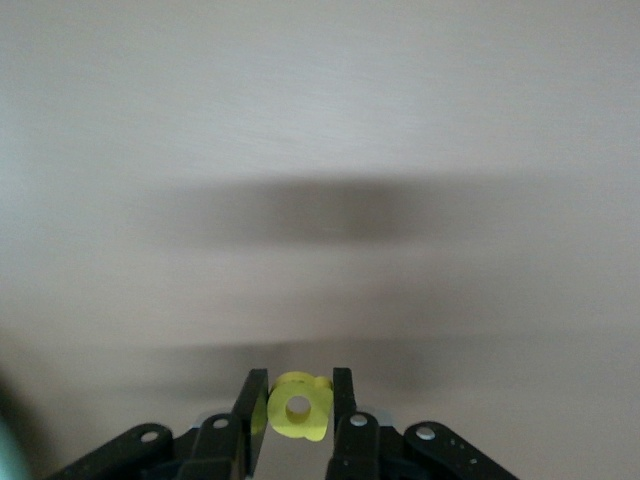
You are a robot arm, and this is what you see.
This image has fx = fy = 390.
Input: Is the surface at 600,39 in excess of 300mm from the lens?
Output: no
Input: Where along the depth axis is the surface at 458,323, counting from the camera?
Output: 183mm
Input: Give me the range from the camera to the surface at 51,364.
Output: 192mm
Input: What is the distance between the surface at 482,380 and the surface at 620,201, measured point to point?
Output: 102mm
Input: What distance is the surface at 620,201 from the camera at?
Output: 169mm
